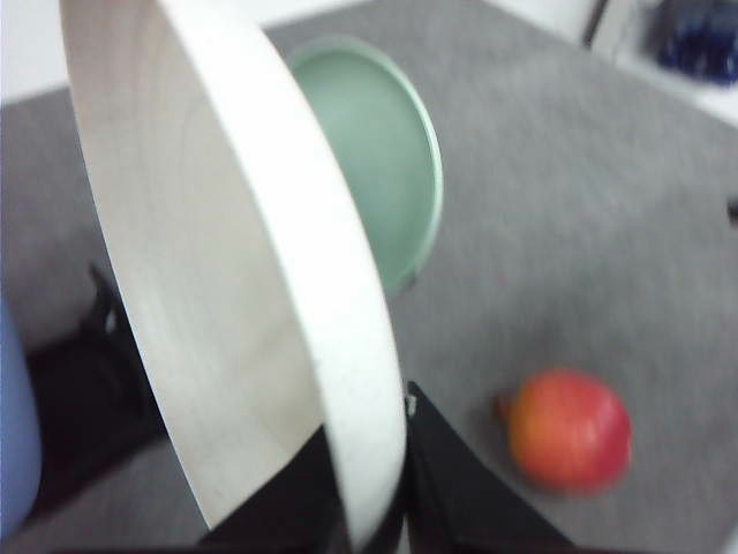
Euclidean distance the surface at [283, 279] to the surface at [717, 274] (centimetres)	57.3
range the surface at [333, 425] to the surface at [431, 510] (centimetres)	2.2
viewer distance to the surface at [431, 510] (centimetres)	8.3
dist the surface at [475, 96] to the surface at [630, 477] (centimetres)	49.8
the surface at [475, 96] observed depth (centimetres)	69.5
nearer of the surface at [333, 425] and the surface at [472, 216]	surface at [333, 425]
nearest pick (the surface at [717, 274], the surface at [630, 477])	surface at [630, 477]
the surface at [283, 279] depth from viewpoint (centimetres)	7.3
